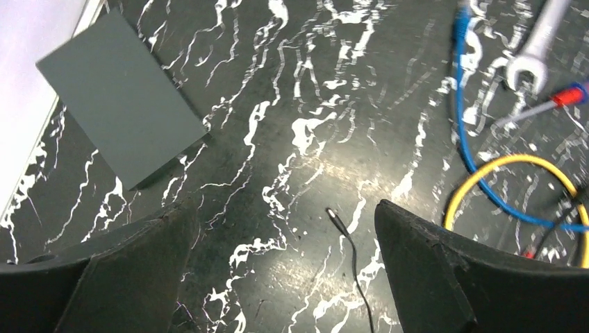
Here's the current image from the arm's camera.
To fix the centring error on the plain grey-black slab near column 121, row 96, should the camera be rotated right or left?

left

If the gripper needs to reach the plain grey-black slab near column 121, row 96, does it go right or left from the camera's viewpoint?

left

